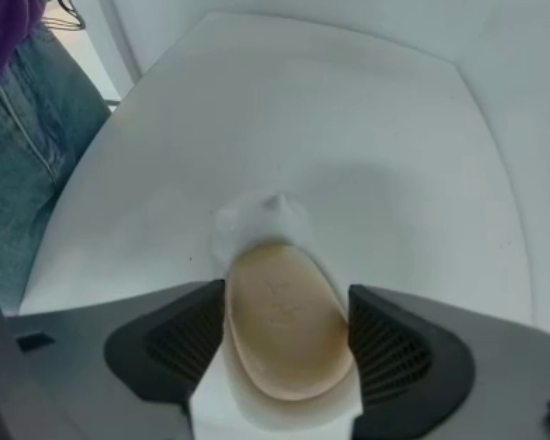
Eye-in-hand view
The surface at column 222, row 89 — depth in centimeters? Maybe 23.7 cm.
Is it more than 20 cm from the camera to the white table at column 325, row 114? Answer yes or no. Yes.
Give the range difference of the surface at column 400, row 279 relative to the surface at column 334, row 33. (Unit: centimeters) Something like -12.0 cm.
